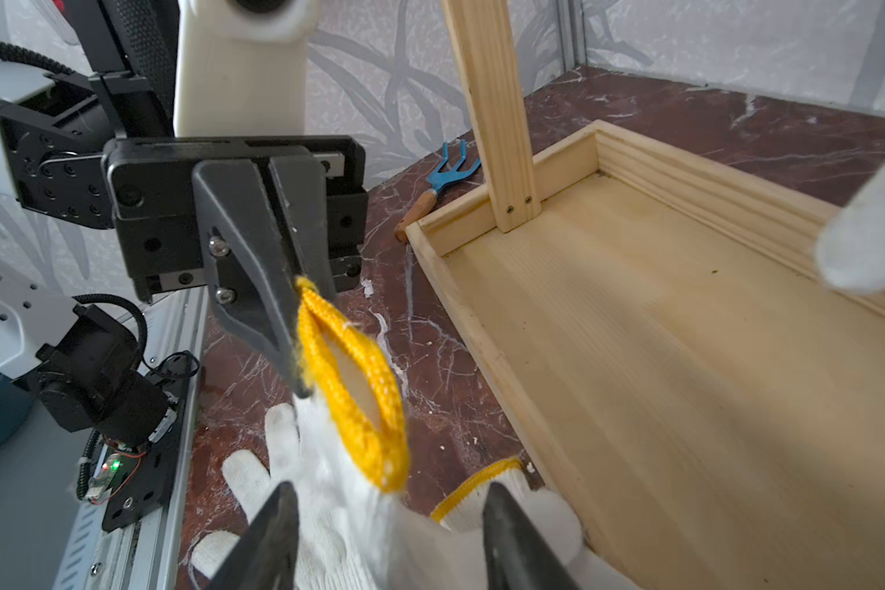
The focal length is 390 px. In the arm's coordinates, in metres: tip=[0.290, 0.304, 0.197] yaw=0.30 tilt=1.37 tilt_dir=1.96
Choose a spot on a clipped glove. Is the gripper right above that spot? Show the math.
Clipped glove: pixel (335, 589)
Spot straight below the gripper: (389, 498)
Error right in the image ≈ -0.113 m
Error up in the image ≈ 0.037 m, ignoring height (the point only appears below the landing spot because of the viewpoint)
Image right, in the arm's axes = (cos(yaw), sin(yaw)) = (cos(0.30), sin(0.30)) = (0.955, 0.296)
Image up, in the arm's axes = (-sin(yaw), cos(yaw)) = (-0.296, 0.955)
Move = error right × image right + error up × image up = -0.113 × (0.955, 0.296) + 0.037 × (-0.296, 0.955) = (-0.119, 0.002) m
Goal = tip + move = (0.290, 0.304) + (-0.119, 0.002) = (0.171, 0.306) m
Length of the move = √((-0.119)² + 0.002²) = 0.119 m
Lined up (within 0.02 m)? 0.119 ≥ 0.02, so no
